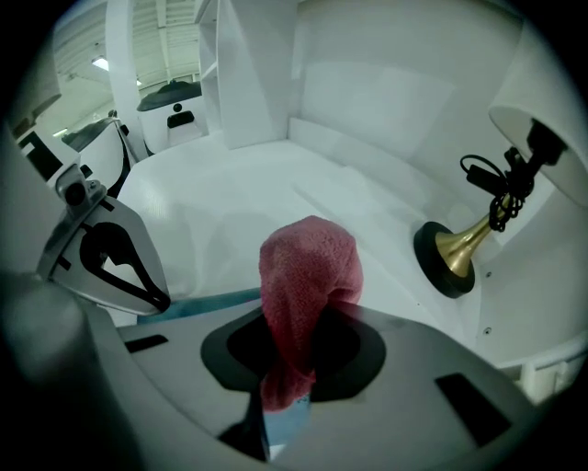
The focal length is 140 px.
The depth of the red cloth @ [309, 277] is 7.7 centimeters.
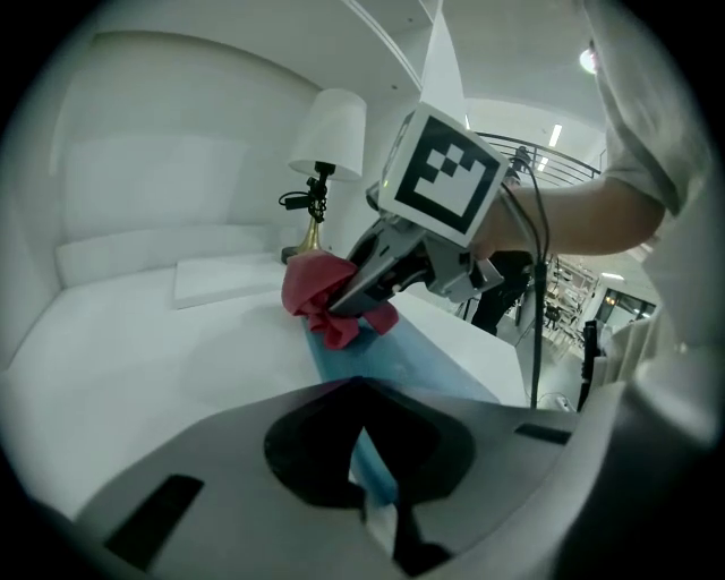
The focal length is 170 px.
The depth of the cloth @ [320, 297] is 16.5 centimeters.
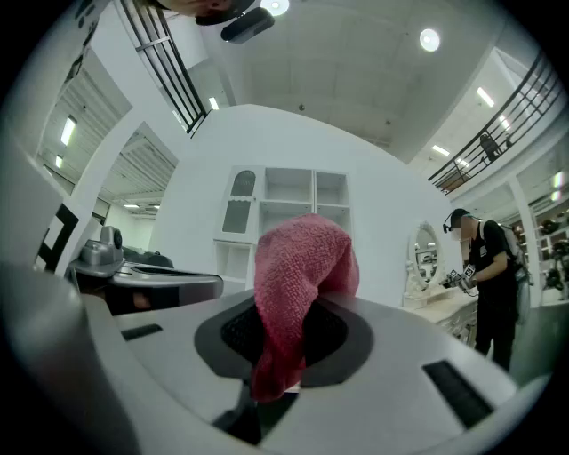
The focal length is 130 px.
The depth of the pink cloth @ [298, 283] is 6.9 centimeters.
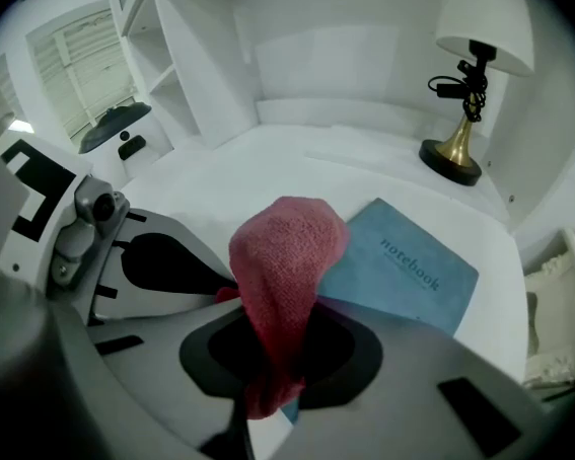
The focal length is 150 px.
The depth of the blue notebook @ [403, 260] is 12.5 centimeters.
